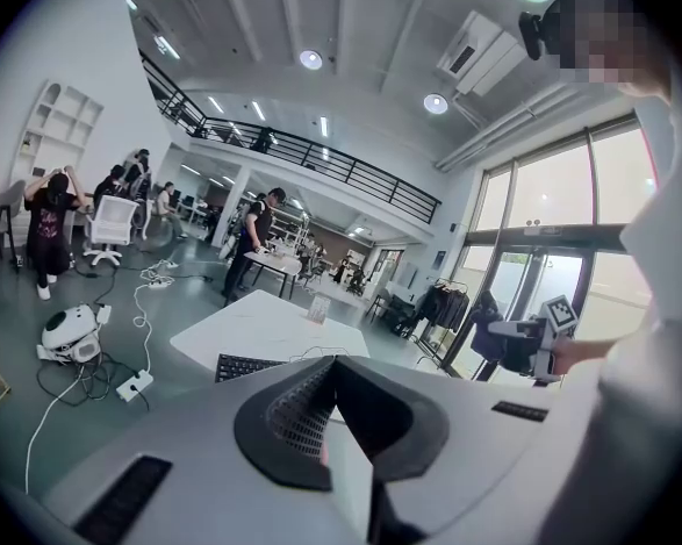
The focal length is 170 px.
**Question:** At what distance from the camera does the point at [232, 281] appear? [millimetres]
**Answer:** 2082 mm

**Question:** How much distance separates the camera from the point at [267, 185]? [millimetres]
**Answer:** 4669 mm

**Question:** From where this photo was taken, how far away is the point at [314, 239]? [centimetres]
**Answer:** 556.3 cm

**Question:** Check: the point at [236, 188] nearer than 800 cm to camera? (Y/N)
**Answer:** Y

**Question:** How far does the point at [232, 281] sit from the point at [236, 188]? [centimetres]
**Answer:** 329.4 cm

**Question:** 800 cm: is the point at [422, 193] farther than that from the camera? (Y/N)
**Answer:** N

